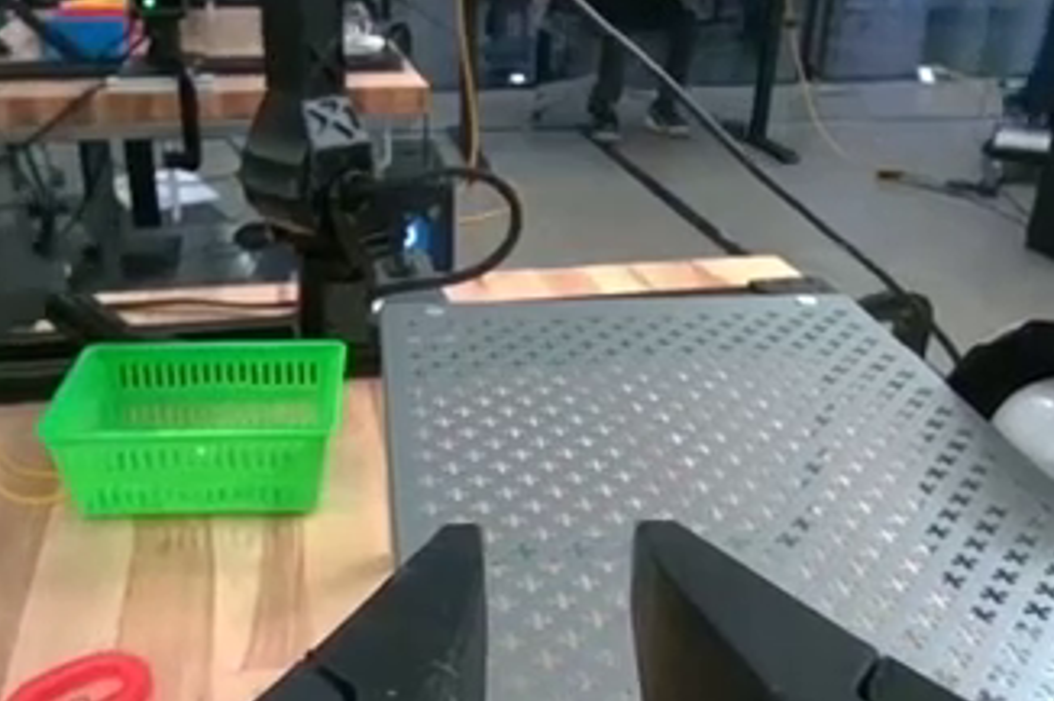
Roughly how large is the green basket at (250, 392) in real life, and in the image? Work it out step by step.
Actual span ≈ 14.9 cm
Edges: (40, 429), (331, 429)
Span in the image = 331 − 40 = 291 px
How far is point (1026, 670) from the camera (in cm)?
26.2
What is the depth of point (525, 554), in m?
0.305
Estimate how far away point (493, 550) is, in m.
0.304
